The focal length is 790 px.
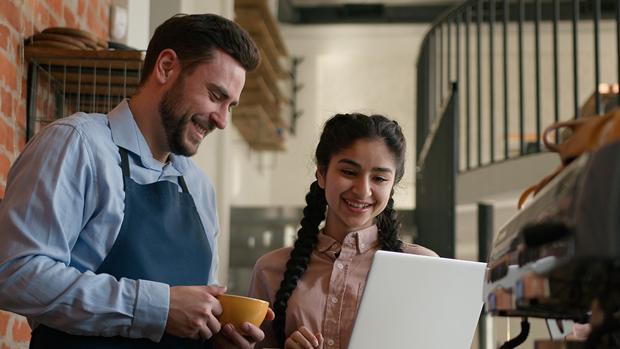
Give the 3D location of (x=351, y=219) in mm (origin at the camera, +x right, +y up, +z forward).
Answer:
(89, -96, 1707)

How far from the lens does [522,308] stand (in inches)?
33.9

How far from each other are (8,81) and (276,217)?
4.05 m

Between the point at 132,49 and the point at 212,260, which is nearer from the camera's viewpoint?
the point at 212,260

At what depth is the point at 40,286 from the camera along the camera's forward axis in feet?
4.18

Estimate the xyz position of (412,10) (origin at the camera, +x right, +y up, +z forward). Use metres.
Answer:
(1.21, 1.94, 9.42)

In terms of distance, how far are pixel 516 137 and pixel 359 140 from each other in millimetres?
6227

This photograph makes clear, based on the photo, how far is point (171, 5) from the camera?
373cm

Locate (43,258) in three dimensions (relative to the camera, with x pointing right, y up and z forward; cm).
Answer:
(-44, -14, 129)

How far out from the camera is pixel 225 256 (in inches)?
214

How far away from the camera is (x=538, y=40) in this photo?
14.5ft

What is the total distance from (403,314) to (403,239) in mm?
694

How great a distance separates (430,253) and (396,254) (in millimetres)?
444

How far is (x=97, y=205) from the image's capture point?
4.72ft

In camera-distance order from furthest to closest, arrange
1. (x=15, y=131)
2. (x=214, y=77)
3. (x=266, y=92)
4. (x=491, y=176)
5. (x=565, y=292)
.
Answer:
1. (x=266, y=92)
2. (x=491, y=176)
3. (x=15, y=131)
4. (x=214, y=77)
5. (x=565, y=292)

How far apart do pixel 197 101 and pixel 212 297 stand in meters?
0.42

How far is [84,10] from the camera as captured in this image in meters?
2.82

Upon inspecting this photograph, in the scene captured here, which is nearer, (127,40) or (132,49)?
(132,49)

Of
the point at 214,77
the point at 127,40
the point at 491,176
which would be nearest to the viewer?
the point at 214,77

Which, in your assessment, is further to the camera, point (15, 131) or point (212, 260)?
point (15, 131)

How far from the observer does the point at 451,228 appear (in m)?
3.07

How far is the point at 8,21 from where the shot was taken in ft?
7.00

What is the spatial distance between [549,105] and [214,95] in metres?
8.16
